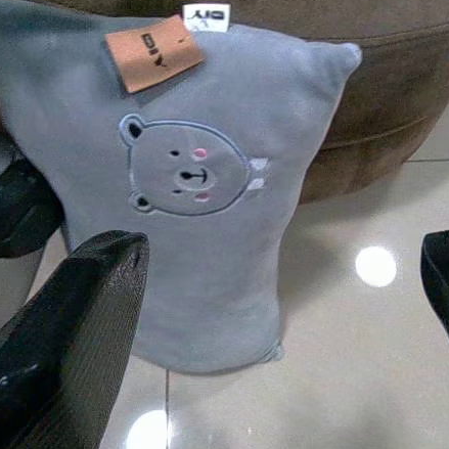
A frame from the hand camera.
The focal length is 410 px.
| max dimension of the small white label at (199, 16) | 2.8 cm. |
| the orange tag est. width | 4.6 cm. |
| straight-line distance the small white label at (199, 16) to the orange tag at (149, 54) | 4.0 cm. |
